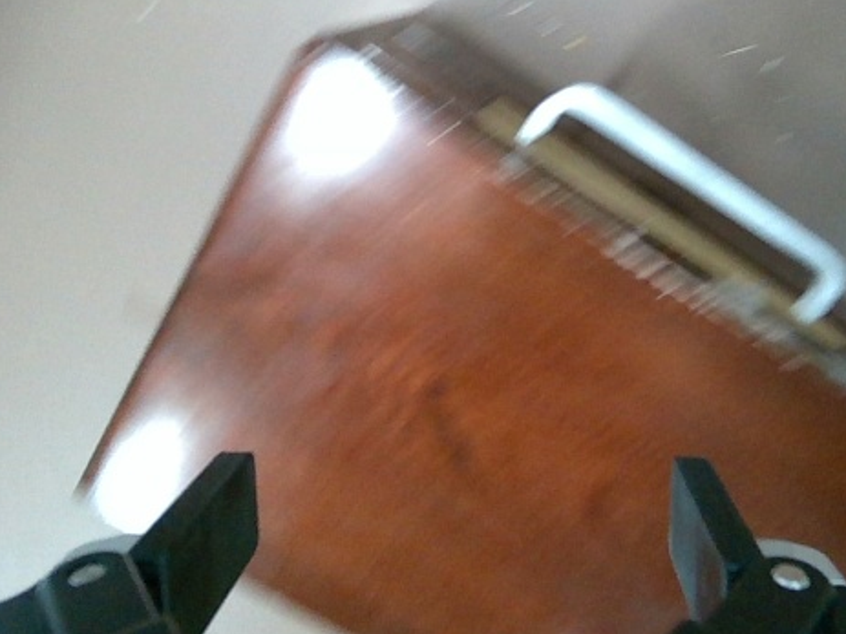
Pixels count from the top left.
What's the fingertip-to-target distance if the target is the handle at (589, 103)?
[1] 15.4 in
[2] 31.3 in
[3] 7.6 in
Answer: 3
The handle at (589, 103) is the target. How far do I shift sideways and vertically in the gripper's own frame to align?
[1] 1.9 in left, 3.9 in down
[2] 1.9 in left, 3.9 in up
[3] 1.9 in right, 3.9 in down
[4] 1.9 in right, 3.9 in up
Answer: 4
